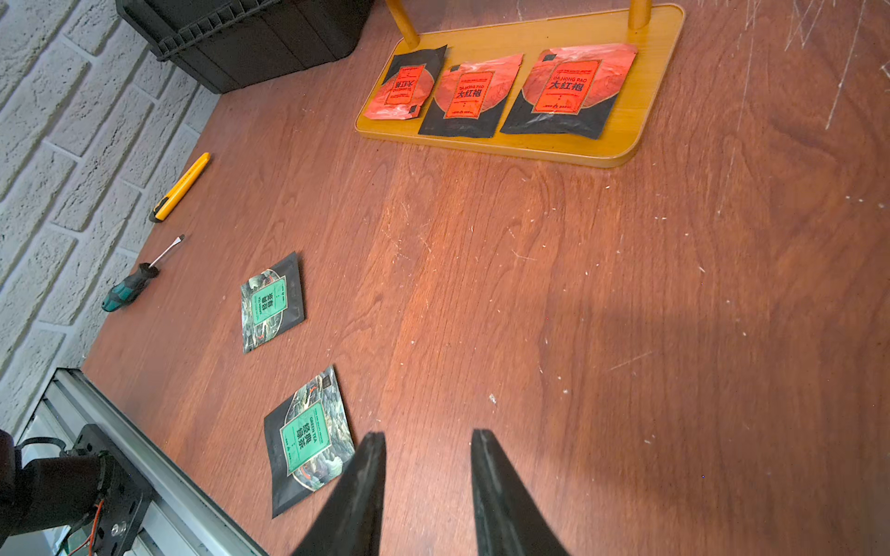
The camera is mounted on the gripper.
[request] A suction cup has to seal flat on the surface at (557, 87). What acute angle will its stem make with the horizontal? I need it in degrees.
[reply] 88°
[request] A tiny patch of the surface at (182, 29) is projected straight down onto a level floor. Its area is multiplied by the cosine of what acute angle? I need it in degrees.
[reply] 78°
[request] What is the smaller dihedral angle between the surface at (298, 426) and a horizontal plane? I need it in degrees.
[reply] 3°
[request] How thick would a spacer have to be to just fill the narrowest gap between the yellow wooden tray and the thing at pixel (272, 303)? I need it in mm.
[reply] 147 millimeters
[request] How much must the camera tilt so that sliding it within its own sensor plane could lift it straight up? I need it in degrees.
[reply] 59°
